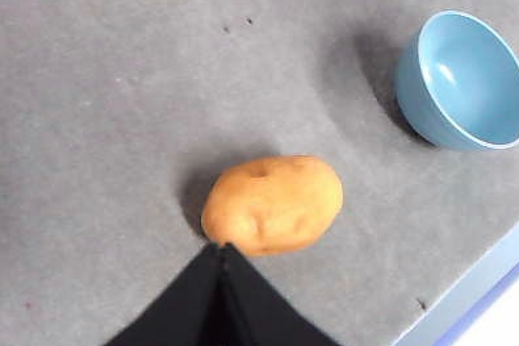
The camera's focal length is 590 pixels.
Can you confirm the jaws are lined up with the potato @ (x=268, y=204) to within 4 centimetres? no
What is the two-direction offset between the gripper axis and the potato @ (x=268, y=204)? 2.8 centimetres right and 8.5 centimetres down
